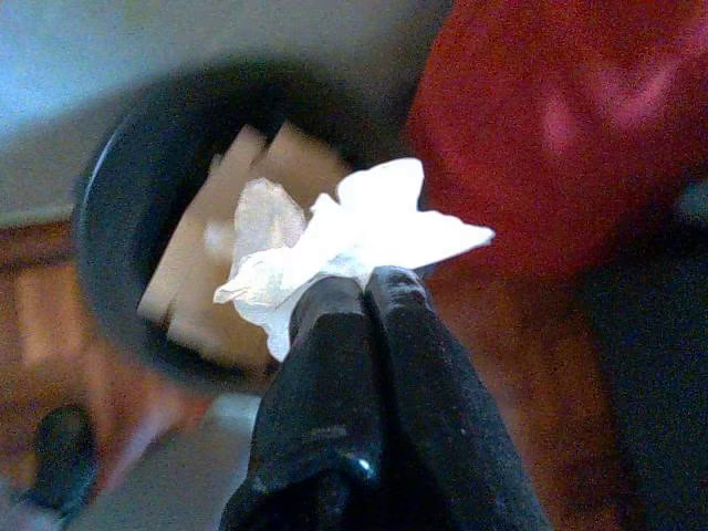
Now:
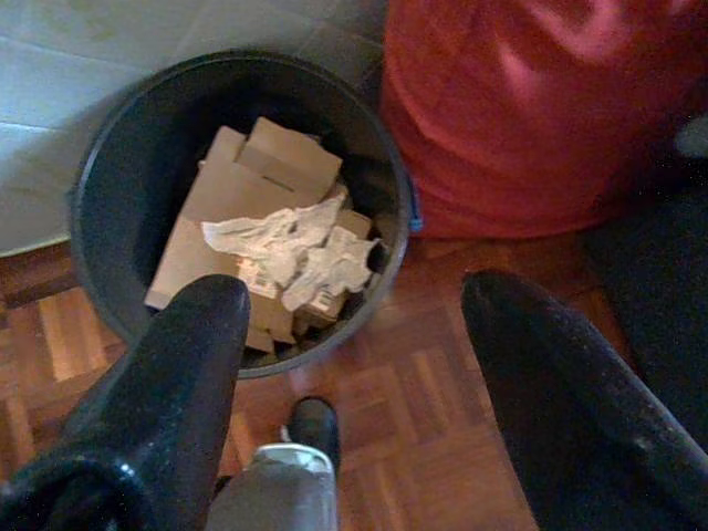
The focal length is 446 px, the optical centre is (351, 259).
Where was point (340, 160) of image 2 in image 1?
hidden
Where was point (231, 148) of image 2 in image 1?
[247, 153]
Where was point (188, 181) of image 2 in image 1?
[197, 179]
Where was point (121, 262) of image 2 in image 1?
[122, 259]
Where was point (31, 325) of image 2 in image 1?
[11, 299]
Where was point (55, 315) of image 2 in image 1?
[37, 292]
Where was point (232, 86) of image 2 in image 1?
[258, 93]
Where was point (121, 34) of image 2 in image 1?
[155, 32]
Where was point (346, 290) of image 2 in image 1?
hidden
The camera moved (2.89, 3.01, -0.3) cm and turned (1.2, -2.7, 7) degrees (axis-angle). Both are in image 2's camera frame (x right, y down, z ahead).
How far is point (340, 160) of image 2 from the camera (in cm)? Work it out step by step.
Match in image 1: hidden, so can't triangulate
Estimated depth ~ 48.5 cm
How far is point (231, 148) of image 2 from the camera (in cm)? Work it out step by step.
Match in image 1: (247, 153)
Lens distortion: small
Corrected for the turn = (247, 153) rotated by (-1.2, 2.7, -7) degrees = (258, 176)
Disparity in y = 176 - 148 = 28 px
Pixels from centre = 176 - 259 = -83 px
Depth = (focal length * move down - pixels from centre * move ahead) / disparity = (446 * 3.01 - (-83) * (-0.3)) / 28 = (1342.46 - 24.9) / 28 = 1317.56 / 28 = 47.1 cm
